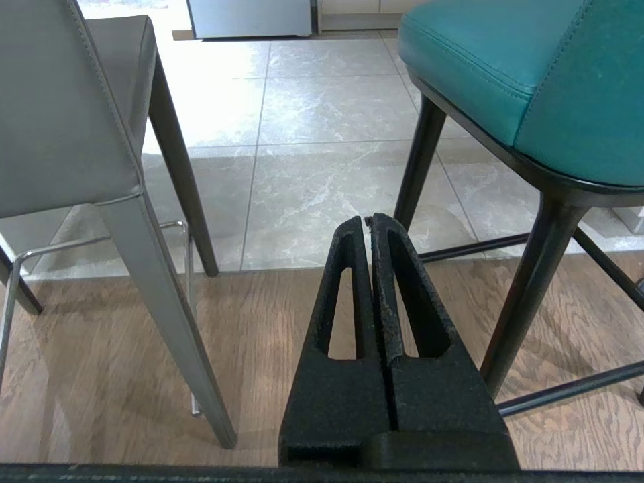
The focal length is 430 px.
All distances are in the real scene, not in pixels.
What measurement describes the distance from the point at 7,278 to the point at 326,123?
3.483ft

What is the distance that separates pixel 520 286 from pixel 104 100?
0.44 m

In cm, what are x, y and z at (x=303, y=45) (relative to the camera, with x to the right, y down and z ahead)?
(-8.9, -96.4, 213.5)

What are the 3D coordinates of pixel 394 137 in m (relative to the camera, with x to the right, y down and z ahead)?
(0.250, -0.356, 1.470)

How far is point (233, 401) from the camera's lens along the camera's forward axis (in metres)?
0.79

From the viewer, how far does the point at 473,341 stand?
0.86 metres

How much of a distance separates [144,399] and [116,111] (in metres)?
0.63

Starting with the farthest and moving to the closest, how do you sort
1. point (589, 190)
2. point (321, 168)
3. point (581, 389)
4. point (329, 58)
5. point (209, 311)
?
point (329, 58) > point (321, 168) > point (209, 311) > point (581, 389) > point (589, 190)

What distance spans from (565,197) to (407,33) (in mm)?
293

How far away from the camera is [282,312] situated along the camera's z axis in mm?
934

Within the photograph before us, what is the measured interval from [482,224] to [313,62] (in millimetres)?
1232

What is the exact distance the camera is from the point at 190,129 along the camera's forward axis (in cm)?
154.1

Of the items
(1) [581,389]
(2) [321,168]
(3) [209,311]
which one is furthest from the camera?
(2) [321,168]

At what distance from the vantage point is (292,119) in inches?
62.01

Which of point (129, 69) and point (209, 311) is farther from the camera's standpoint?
point (209, 311)

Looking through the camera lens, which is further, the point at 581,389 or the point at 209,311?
the point at 209,311

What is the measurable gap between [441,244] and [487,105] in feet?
2.32

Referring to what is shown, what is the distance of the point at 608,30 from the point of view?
0.28 meters

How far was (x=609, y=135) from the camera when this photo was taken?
1.052 feet

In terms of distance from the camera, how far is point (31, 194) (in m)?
0.35

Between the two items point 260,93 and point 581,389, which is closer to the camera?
point 581,389

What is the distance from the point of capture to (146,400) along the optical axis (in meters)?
0.80

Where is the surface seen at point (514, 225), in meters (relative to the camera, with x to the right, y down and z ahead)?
(0.508, -0.041, 1.120)
